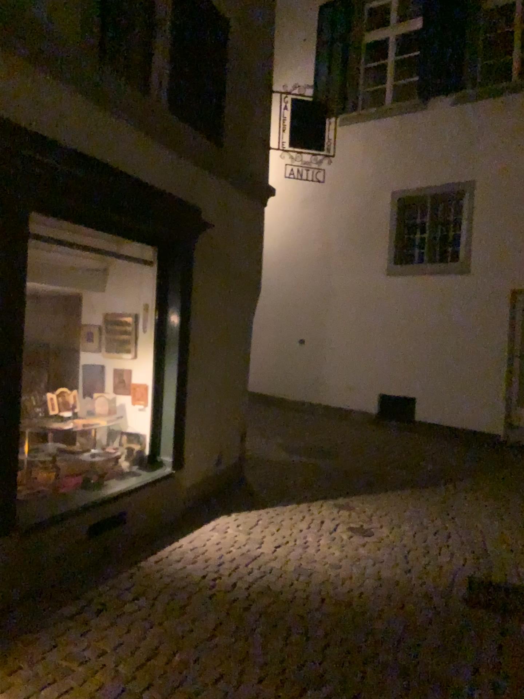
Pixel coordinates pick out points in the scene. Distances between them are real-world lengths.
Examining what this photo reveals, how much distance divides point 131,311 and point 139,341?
249mm

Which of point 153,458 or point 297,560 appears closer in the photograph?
point 297,560

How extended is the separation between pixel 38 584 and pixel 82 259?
2.32m

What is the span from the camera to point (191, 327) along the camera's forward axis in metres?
4.75

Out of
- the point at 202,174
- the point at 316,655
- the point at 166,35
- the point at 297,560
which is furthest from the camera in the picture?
the point at 202,174

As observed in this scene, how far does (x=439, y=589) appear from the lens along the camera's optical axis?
3732 millimetres

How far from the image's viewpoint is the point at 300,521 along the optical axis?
4.74 metres

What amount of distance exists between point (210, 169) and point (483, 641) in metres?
3.86

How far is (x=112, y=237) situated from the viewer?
407cm

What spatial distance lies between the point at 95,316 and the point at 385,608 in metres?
2.99

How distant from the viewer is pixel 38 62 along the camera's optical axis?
119 inches

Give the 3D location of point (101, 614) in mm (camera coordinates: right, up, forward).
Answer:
(-826, -1407, 3027)

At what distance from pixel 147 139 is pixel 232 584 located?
2.95 metres

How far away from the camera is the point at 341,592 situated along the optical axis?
356 cm

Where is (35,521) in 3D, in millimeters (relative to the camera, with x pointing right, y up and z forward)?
(-1240, -988, 3223)

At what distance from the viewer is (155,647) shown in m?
2.79

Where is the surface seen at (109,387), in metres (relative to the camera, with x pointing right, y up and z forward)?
(-1.21, -0.37, 4.69)

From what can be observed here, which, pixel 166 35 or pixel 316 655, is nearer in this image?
pixel 316 655

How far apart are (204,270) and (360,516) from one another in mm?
2450

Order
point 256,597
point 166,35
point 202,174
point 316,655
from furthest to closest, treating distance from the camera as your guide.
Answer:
1. point 202,174
2. point 166,35
3. point 256,597
4. point 316,655

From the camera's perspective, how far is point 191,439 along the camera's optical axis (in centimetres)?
484

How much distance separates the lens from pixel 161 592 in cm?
334
